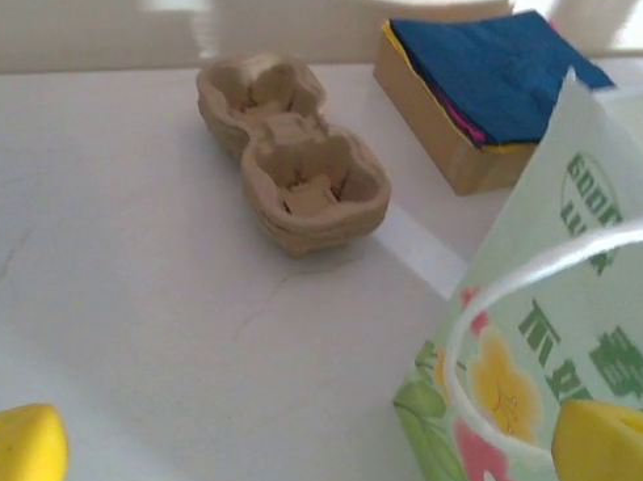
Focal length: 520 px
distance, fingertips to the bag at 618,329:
0.110 m
